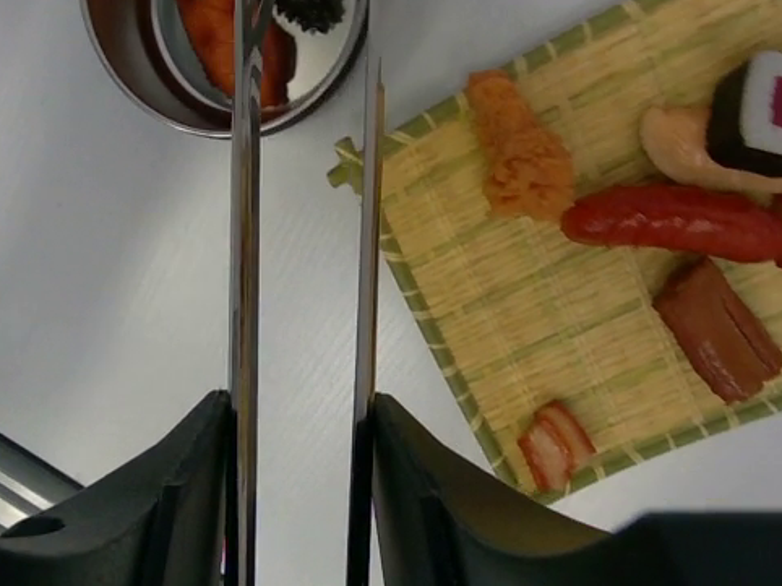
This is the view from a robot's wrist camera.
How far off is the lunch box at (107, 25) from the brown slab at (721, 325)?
310 millimetres.
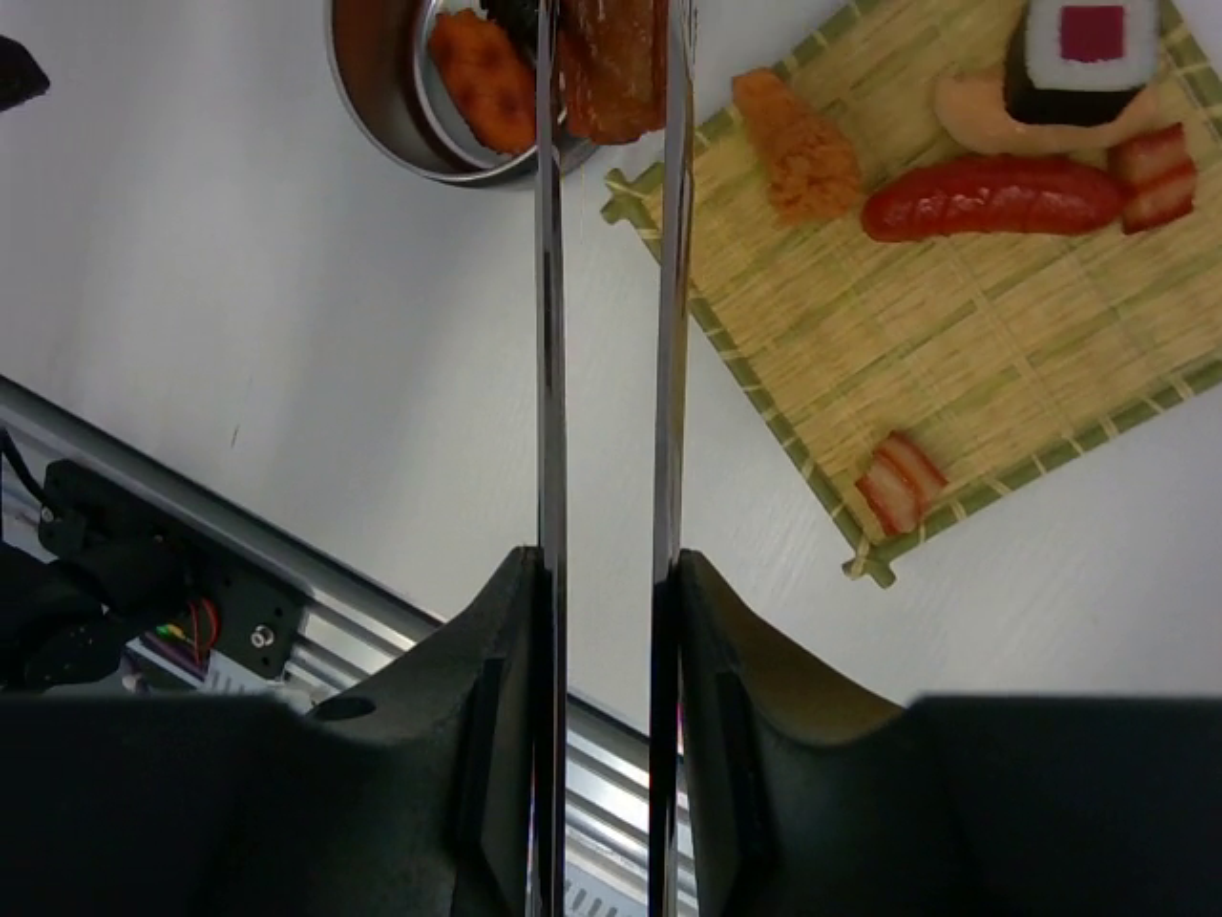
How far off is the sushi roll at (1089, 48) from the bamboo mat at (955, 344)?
117 millimetres.
